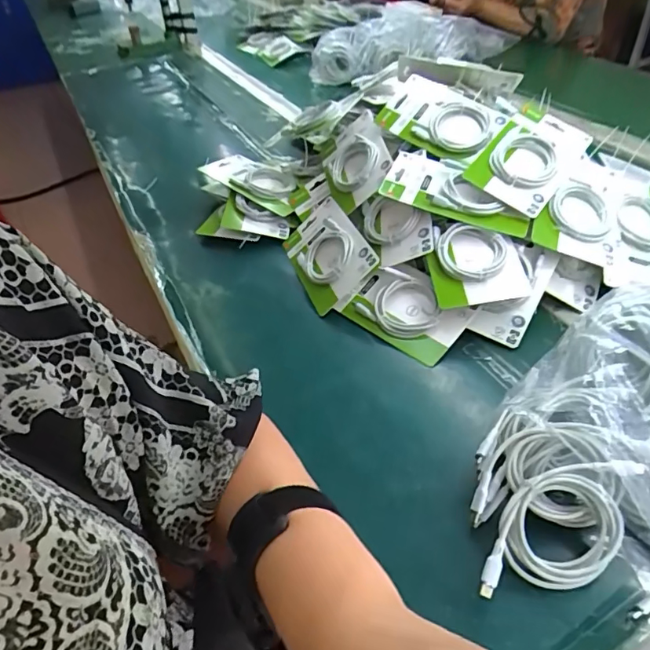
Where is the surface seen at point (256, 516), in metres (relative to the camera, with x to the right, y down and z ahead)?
(-0.037, 0.104, 0.275)

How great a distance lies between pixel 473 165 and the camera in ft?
2.195

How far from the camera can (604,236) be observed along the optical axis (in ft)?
1.993

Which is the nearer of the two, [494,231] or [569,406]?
[569,406]

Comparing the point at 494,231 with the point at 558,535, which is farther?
the point at 494,231

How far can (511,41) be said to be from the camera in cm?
166.3

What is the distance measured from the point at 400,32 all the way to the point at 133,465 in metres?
1.298

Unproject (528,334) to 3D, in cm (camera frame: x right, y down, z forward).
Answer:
(23.3, 1.1, 57.9)

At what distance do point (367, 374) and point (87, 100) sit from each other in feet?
4.577

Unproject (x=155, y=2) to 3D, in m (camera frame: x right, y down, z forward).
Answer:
(-0.634, -1.202, 1.886)

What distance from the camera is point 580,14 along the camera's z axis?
5.793ft

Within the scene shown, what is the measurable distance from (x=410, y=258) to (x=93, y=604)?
0.510m

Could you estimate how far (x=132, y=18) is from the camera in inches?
77.24

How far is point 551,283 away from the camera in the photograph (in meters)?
0.609

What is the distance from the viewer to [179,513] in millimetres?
299

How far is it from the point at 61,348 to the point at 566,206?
1.987 feet

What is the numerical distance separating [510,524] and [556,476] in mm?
55

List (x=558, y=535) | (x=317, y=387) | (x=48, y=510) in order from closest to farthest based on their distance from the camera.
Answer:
1. (x=48, y=510)
2. (x=558, y=535)
3. (x=317, y=387)

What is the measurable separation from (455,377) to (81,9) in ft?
7.744

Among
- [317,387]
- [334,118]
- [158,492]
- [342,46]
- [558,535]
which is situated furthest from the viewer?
[342,46]

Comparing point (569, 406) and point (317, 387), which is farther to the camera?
point (317, 387)

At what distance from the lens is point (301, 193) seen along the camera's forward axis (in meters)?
0.780

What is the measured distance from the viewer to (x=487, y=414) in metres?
0.487
